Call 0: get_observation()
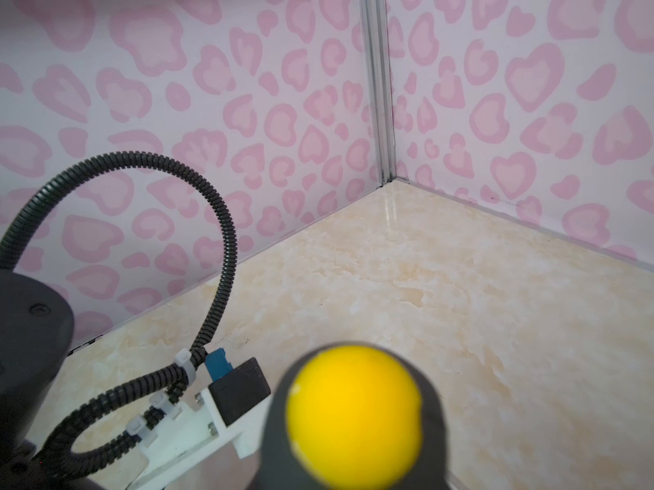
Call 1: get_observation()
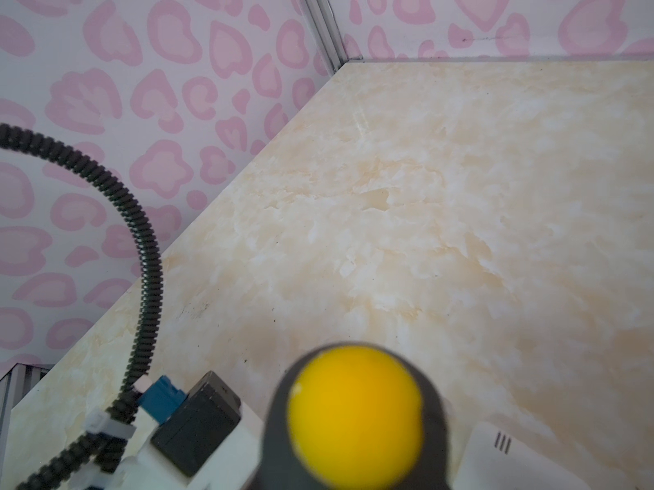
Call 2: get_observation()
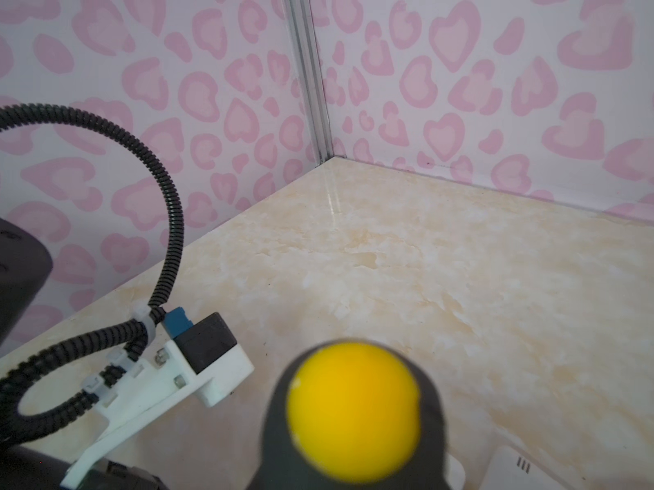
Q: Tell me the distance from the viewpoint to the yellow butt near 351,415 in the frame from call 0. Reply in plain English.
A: The depth of the yellow butt near 351,415 in the frame from call 0 is 5.9 cm.
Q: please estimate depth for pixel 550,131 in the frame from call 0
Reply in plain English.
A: Pixel 550,131 in the frame from call 0 is at a depth of 36.5 cm.
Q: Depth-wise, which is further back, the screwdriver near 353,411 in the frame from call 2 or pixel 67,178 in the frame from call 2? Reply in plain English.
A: Of the pair the screwdriver near 353,411 in the frame from call 2 and pixel 67,178 in the frame from call 2, the one farther out is pixel 67,178 in the frame from call 2.
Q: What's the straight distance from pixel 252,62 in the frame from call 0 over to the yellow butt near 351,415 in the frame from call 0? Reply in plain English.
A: The Euclidean distance from pixel 252,62 in the frame from call 0 to the yellow butt near 351,415 in the frame from call 0 measures 54.2 cm.
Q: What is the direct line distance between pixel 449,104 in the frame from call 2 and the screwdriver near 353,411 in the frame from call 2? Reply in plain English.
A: A straight line from pixel 449,104 in the frame from call 2 to the screwdriver near 353,411 in the frame from call 2 would be 48.2 cm long.
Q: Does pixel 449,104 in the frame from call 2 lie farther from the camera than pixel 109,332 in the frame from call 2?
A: Yes.
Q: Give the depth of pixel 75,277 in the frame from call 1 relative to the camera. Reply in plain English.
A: Looking through the camera, pixel 75,277 in the frame from call 1 is about 45.9 cm away.
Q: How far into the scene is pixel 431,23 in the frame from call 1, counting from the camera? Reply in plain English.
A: Pixel 431,23 in the frame from call 1 appears at a camera distance of 38.4 cm.
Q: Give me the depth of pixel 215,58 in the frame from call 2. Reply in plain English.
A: Looking through the camera, pixel 215,58 in the frame from call 2 is about 47.7 cm away.
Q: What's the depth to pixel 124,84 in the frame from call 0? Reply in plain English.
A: The depth of pixel 124,84 in the frame from call 0 is 41.0 cm.
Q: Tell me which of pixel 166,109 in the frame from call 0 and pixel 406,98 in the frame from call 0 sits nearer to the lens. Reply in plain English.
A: From the camera's viewpoint, the closer of pixel 166,109 in the frame from call 0 and pixel 406,98 in the frame from call 0 is pixel 166,109 in the frame from call 0.
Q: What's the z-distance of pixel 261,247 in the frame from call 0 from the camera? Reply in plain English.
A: The estimated depth of pixel 261,247 in the frame from call 0 from the camera is 61.2 cm.
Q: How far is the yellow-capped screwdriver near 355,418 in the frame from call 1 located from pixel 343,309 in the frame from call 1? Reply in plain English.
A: Pixel 343,309 in the frame from call 1 lies at a distance from the yellow-capped screwdriver near 355,418 in the frame from call 1 of about 18.6 cm.
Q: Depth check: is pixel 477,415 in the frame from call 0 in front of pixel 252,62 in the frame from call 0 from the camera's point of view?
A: Yes.
